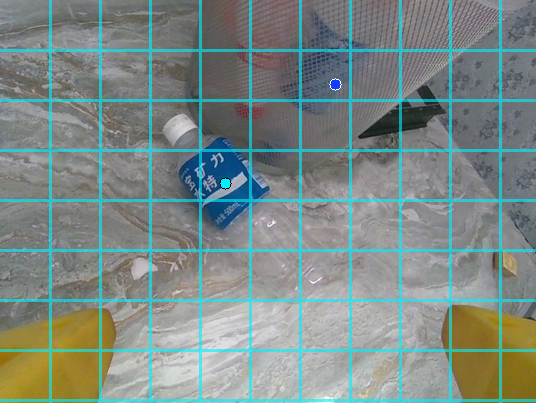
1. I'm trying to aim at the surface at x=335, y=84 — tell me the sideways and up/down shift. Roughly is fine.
Go 0.05 meters right and 0.04 meters up.
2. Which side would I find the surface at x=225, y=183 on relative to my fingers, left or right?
I'm going with left.
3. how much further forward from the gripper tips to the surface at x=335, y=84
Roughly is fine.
That'd be 0.20 meters.
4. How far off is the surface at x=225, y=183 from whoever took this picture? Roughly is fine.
I'd estimate 0.29 meters.
